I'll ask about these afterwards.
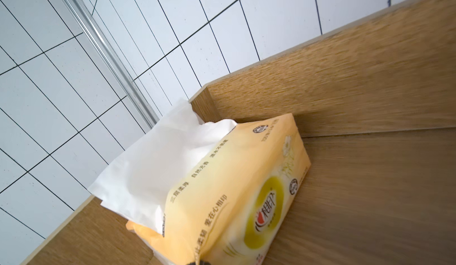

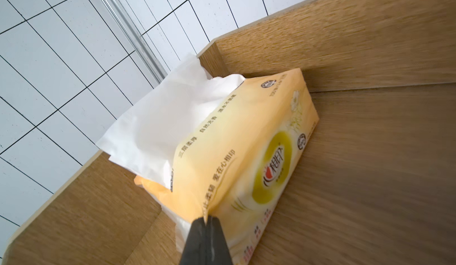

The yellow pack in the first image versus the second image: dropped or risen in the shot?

dropped

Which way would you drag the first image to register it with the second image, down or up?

up

